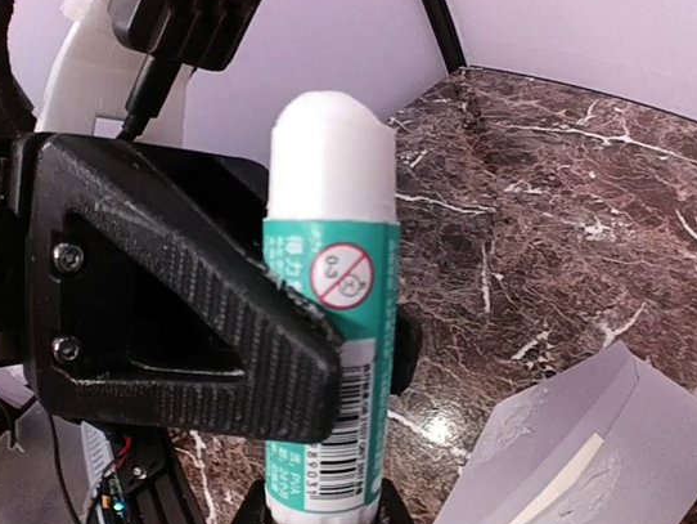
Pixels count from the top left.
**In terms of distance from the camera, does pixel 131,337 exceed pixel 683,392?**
No

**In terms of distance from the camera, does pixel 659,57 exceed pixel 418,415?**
Yes

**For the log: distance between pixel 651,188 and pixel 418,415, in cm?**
Around 33.8 centimeters

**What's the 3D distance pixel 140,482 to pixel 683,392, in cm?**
Around 50.2 centimeters

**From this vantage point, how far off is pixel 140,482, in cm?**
Around 38.1 centimeters

